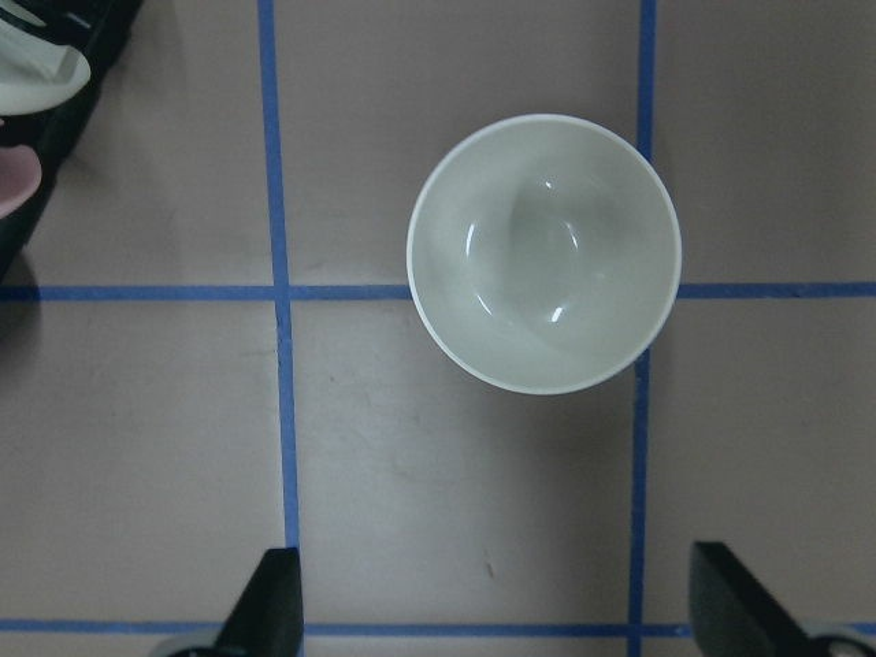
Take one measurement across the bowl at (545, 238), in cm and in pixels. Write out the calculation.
Actual size ≈ 15.2 cm
Edges: (544, 114), (544, 393)
Apparent size = 393 − 114 = 279 px
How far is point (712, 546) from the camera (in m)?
0.140
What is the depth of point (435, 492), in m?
0.438
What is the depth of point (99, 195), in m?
0.413
